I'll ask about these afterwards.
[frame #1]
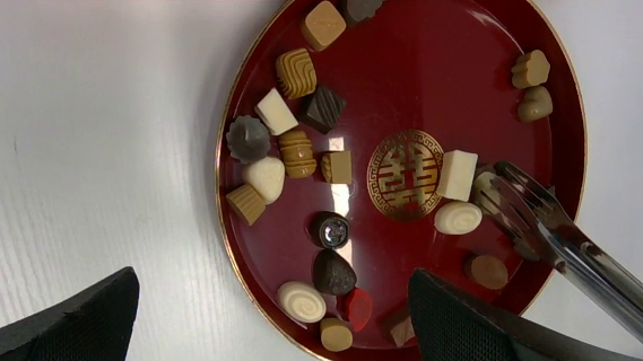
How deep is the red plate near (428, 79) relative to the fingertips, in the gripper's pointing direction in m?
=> 0.216 m
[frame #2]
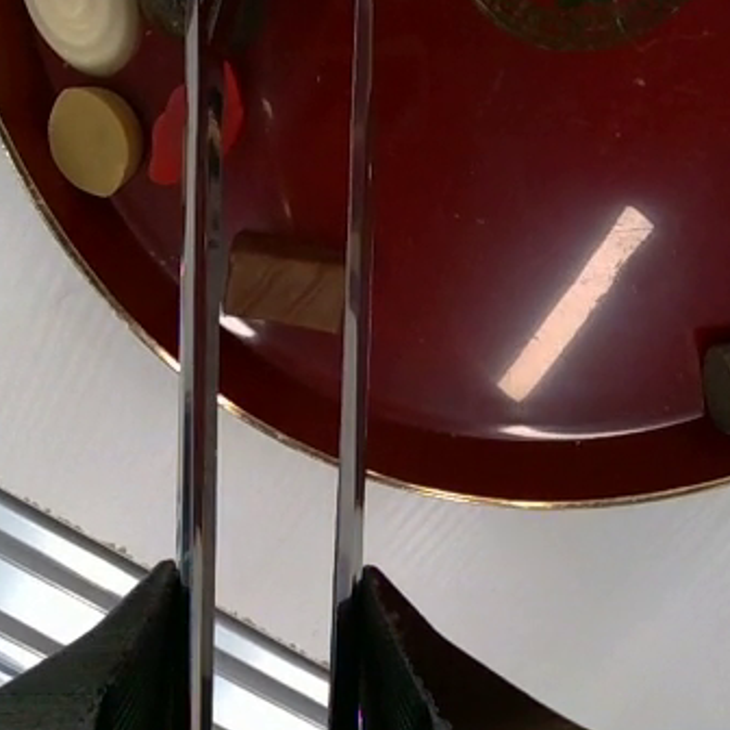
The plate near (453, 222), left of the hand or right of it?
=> right
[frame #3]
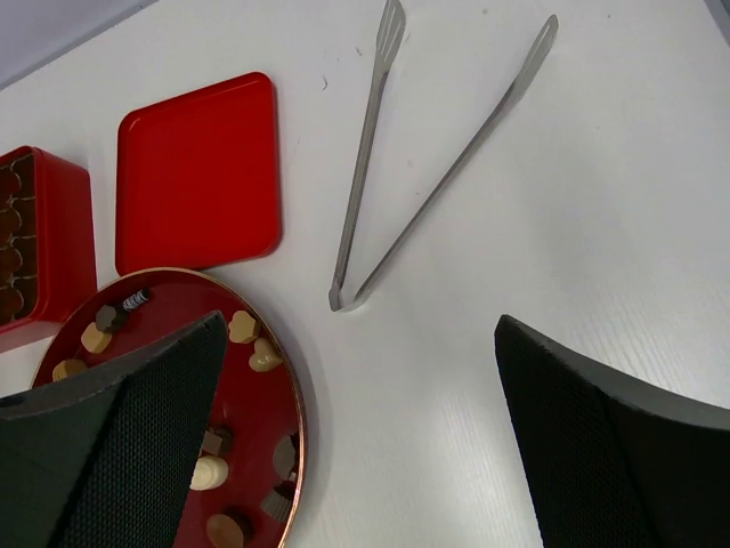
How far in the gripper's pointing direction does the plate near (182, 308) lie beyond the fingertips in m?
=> 0.159 m
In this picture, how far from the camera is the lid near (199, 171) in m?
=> 0.441 m
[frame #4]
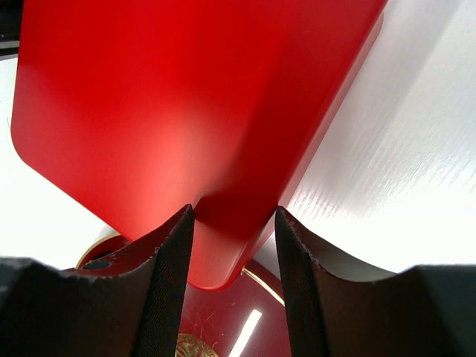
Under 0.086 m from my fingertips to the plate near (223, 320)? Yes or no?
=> no
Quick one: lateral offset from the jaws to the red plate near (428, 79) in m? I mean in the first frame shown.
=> right 0.115 m
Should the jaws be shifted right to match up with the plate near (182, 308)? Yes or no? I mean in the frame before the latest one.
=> no
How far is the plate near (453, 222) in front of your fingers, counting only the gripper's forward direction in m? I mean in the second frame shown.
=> 0.120 m
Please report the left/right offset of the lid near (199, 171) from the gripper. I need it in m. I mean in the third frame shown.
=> left 0.164 m
